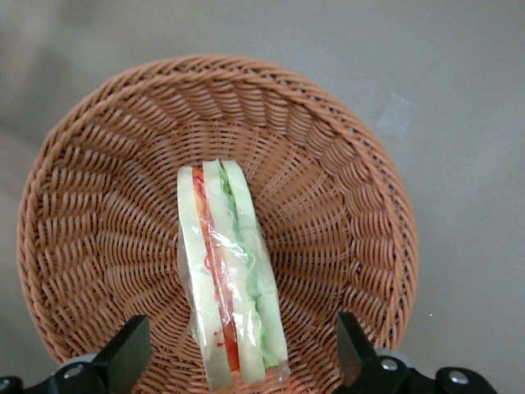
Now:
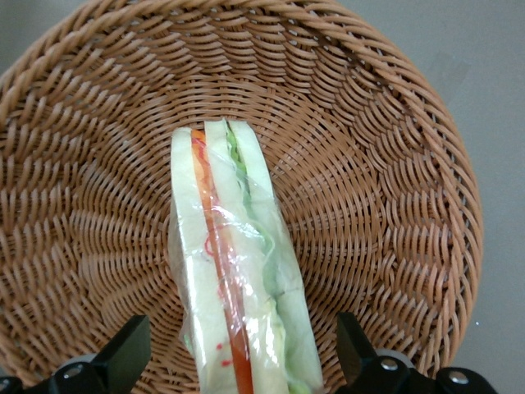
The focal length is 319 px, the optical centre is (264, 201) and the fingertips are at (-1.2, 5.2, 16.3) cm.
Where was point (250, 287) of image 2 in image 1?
[237, 291]
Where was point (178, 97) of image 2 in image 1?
[181, 139]
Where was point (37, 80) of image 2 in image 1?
[74, 135]
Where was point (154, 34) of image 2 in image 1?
[162, 97]
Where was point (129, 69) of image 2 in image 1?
[142, 121]
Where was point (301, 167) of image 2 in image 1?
[280, 193]
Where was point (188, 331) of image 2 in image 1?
[194, 325]
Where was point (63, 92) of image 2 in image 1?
[92, 142]
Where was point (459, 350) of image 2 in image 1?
[405, 335]
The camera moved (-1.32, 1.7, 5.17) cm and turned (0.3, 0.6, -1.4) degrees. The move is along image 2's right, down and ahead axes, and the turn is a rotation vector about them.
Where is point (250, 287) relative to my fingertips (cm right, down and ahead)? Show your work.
In image 1: (237, 291)
Lens distortion: small
Corrected for the turn = (237, 291) rotated by (-0.3, -0.6, 1.4) degrees = (231, 292)
Parallax in x = 231 - 250 = -19 px
Pixels from centre = 231 - 264 = -33 px
Depth = (focal length × move right - pixels from centre × move ahead) / parallax = (319 × (-1.32) - (-33) × 5.17) / (-19) = (-421.08 - (-170.61)) / (-19) = -250.47 / (-19) = 13.2 cm
Right of the camera = (x - centre x) × depth / focal length = (250 - 264) × 13.2 / 319 = -0.6 cm
Down from the camera = (y - centre y) × depth / focal length = (287 - 201) × 13.2 / 319 = 3.6 cm
Offset = (right, down, depth) - fingertips = (-0.6, 3.6, 13.2) - (-1.2, 5.2, 16.3) = (0.6, -1.6, -3.1) cm
If I closed now, would that point be between the fingertips? no
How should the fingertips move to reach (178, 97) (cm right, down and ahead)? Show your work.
In image 1: (181, 139)
Lens distortion: small
Corrected for the turn = (181, 139) rotated by (-0.3, -0.6, 1.4) degrees = (179, 139)
Parallax in y = 139 - 97 = 42 px
Pixels from centre = 139 - 201 = -62 px
Depth = (focal length × move down - pixels from centre × move ahead) / parallax = (319 × 1.7 - (-62) × 5.17) / 42 = (542.3 - (-320.54)) / 42 = 862.84 / 42 = 20.5 cm
Right of the camera = (x - centre x) × depth / focal length = (178 - 264) × 20.5 / 319 = -5.5 cm
Down from the camera = (y - centre y) × depth / focal length = (97 - 201) × 20.5 / 319 = -6.7 cm
Offset = (right, down, depth) - fingertips = (-5.5, -6.7, 20.5) - (-1.2, 5.2, 16.3) = (-4.3, -11.9, 4.2) cm
If I closed now, would that point be between the fingertips? no
